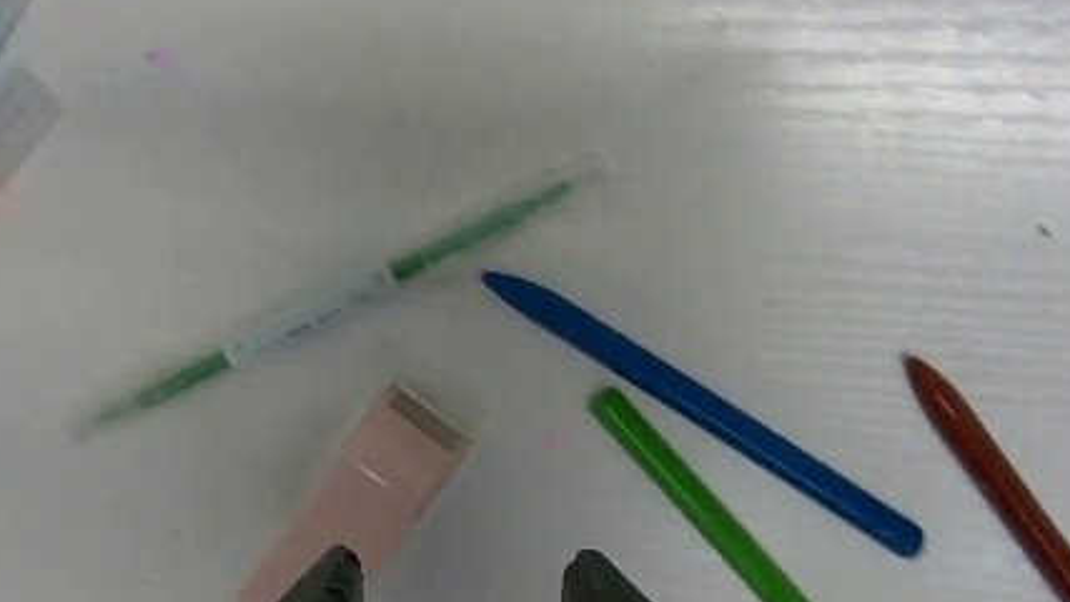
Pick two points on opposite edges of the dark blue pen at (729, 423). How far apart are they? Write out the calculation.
True size: about 11.7 cm
Opposite edges: (489, 271), (922, 547)
Size in pixels = sqrt((922 - 489)^2 + (547 - 271)^2) = 513 px
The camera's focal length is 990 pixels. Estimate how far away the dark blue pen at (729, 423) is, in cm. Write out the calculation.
Distance = focal length * true size / size in pixels = 990 * 11.7 / 513 = 22.6 cm
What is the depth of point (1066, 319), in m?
0.205
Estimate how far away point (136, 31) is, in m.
0.229
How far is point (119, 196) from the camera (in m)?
0.242
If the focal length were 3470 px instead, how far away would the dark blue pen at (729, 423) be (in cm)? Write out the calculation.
Distance = focal length * true size / size in pixels = 3470 * 11.7 / 513 = 79.1 cm
